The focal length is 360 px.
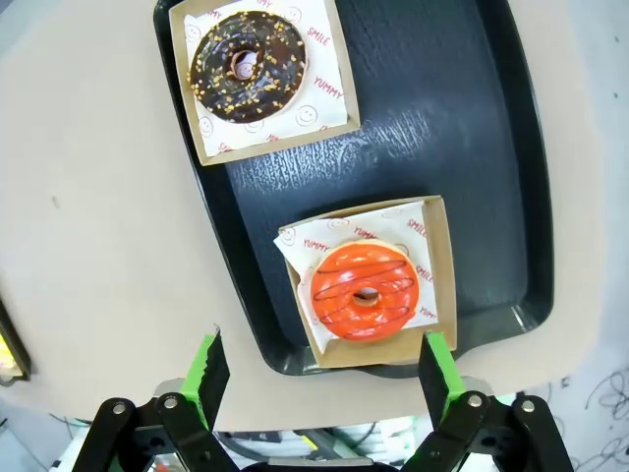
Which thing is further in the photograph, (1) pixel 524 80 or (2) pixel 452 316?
(2) pixel 452 316

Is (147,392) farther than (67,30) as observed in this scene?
Yes

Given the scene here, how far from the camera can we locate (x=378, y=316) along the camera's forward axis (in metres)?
0.286

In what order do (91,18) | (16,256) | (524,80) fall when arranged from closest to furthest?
(524,80) < (91,18) < (16,256)

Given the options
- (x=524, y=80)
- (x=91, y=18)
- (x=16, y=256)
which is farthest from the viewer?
(x=16, y=256)

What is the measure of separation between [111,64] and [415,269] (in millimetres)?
347

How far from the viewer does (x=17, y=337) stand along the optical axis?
1.462ft

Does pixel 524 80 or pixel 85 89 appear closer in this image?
pixel 524 80

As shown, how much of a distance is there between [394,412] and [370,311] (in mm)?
171

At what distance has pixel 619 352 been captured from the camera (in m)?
0.318

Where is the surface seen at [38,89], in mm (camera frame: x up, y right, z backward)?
(183, -332, -299)

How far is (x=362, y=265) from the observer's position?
276mm

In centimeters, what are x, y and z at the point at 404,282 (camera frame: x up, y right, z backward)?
(-3.1, 6.7, -27.7)

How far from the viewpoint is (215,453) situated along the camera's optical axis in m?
0.073

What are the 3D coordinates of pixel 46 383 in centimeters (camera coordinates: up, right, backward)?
(-25.1, -49.3, -47.5)

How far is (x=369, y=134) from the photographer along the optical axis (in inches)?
10.94

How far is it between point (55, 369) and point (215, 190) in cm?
46.0

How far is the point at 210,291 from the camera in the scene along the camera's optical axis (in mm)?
350

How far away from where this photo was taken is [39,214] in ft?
1.161

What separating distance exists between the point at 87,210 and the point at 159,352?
18.8 centimetres

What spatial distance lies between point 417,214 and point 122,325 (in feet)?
1.188

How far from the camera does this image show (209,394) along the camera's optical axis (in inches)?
4.28

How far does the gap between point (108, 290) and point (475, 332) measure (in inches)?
15.96
